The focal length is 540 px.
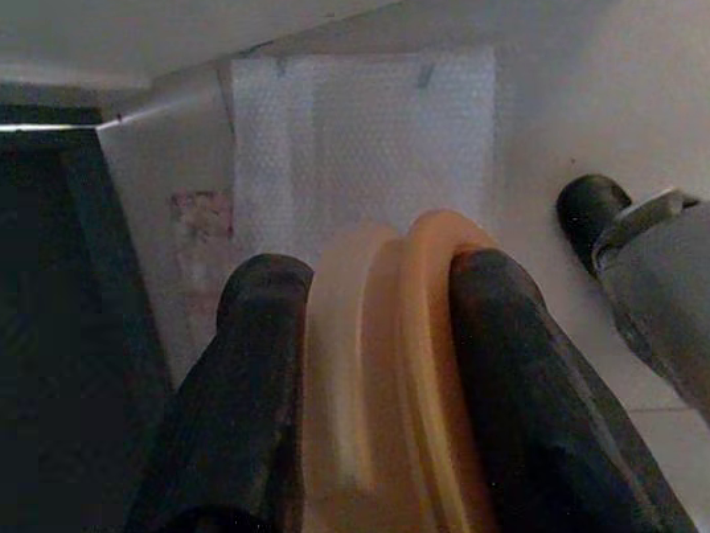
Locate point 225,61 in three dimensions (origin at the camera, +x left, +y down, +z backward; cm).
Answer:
(15.1, -23.9, -61.5)

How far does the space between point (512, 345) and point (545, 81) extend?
53.7 cm

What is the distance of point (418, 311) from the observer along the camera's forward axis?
0.238 ft

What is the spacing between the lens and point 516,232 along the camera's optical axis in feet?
1.896

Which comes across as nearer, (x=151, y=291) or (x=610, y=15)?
(x=610, y=15)

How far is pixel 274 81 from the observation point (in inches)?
23.54

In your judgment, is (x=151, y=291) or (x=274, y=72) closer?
(x=274, y=72)

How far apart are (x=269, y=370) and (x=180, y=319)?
2.332ft

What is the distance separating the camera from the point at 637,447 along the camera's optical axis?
0.059m

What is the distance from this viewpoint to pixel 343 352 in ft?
0.233

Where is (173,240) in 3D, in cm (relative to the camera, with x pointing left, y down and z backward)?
(23.8, -3.5, -70.0)

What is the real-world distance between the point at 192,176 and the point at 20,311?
0.801 feet

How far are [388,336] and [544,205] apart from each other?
533 millimetres

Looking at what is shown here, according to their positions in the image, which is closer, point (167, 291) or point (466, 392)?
point (466, 392)

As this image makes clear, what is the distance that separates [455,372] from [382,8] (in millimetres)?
556

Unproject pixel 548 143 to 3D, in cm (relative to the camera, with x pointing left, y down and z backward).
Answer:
(-19.6, -12.5, -55.0)

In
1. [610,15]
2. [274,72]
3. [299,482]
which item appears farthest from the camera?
[274,72]

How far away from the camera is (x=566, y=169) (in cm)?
55.3

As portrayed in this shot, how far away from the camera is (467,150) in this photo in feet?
1.854

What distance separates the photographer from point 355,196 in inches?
23.82

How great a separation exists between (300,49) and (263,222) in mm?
203

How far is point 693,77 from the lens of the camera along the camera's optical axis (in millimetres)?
508

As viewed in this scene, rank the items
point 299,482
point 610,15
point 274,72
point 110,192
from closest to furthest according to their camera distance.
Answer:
point 299,482 → point 610,15 → point 274,72 → point 110,192
